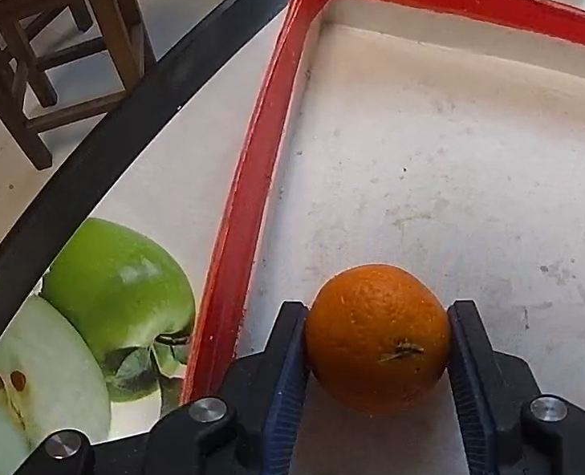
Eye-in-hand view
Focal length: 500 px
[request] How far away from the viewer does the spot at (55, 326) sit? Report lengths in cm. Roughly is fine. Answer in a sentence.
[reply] In this image, the depth of the spot at (55, 326) is roughly 13 centimeters.
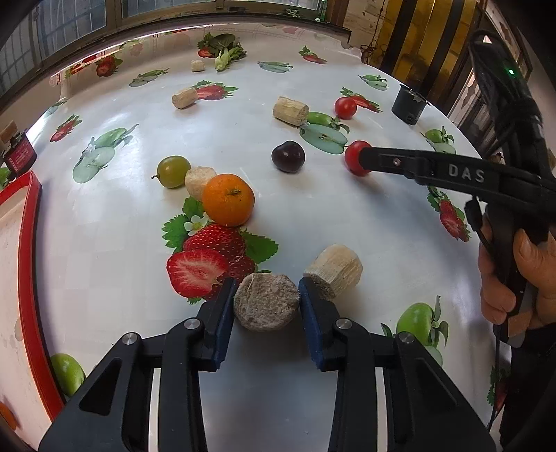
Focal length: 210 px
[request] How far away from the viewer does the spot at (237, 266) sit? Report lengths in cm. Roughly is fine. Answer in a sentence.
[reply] In this image, the depth of the spot at (237, 266) is roughly 14 centimeters.
